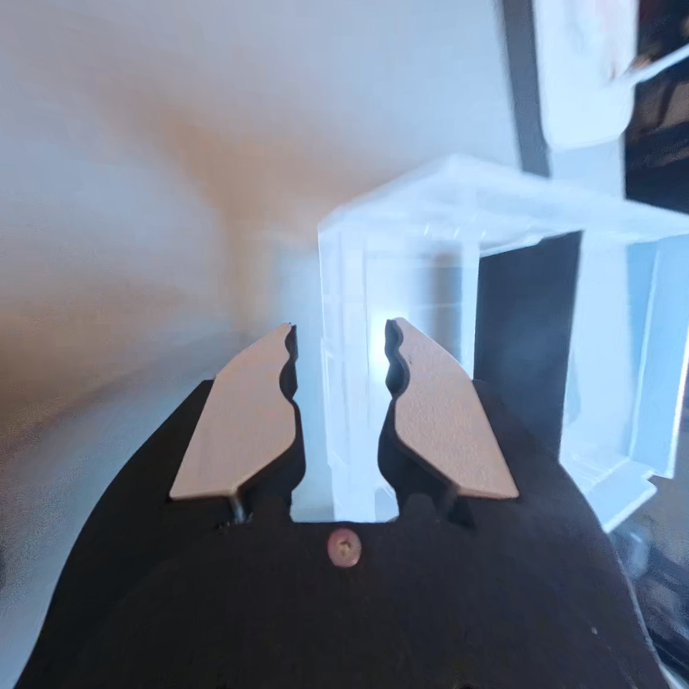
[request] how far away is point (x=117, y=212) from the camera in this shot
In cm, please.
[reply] 13.9 cm.
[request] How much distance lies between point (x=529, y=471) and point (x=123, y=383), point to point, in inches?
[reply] 7.0 in.
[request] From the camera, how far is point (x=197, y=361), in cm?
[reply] 16.4 cm.
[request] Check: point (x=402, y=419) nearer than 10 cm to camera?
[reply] Yes.
